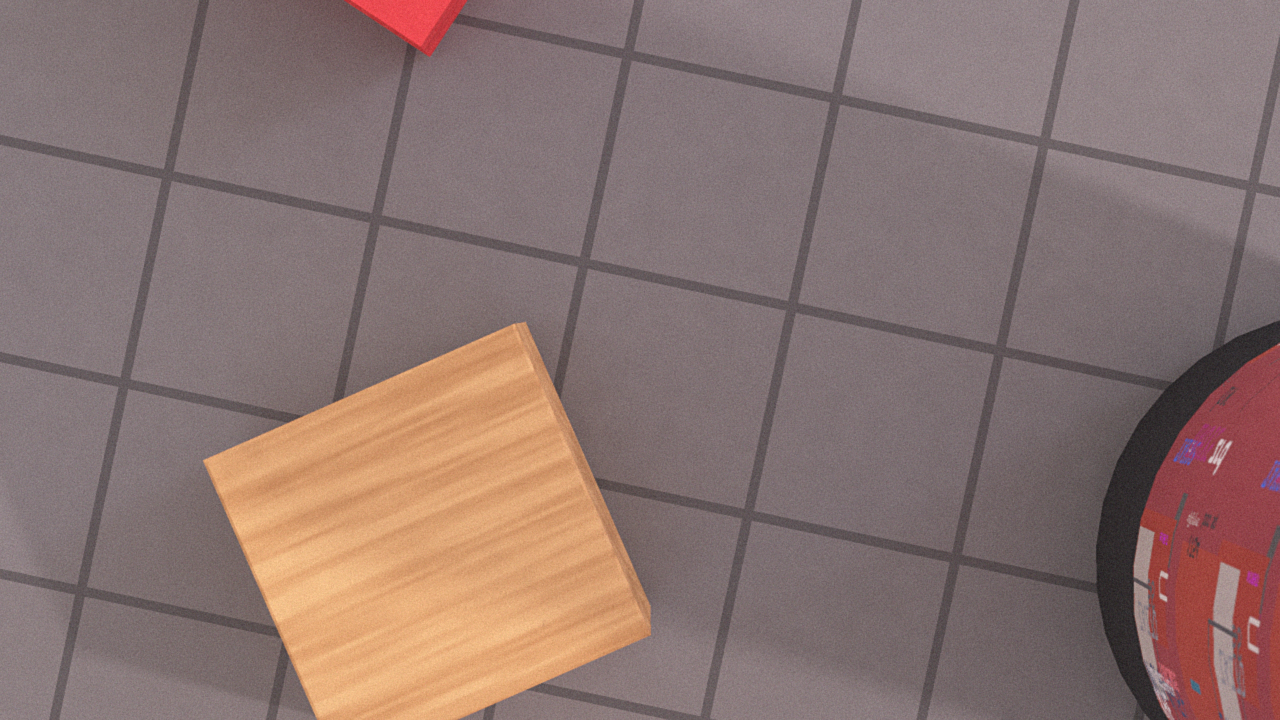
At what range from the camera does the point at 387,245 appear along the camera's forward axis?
0.513 m

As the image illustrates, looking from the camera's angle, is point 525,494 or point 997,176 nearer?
point 525,494

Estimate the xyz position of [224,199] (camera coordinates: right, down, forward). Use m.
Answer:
(-0.062, -0.024, 0.513)

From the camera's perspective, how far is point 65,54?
0.513 metres

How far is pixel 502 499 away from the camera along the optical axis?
467mm

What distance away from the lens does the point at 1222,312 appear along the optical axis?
513mm

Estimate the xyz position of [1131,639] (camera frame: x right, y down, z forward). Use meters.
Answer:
(0.069, 0.039, 0.483)

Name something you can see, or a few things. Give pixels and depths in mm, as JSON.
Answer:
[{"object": "block", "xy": [433, 539], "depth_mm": 467}]

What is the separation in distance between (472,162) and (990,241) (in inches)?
3.09

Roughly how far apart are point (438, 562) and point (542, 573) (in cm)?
1.4

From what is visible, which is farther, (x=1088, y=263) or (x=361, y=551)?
(x=1088, y=263)

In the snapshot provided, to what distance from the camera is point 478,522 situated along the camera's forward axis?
1.533 ft

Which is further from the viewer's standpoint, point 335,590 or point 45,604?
point 45,604

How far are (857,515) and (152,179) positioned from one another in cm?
11.7

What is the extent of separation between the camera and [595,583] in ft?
1.533

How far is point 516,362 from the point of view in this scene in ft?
1.532

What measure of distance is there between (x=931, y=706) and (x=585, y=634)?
0.071 meters

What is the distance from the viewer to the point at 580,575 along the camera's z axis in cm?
46.7
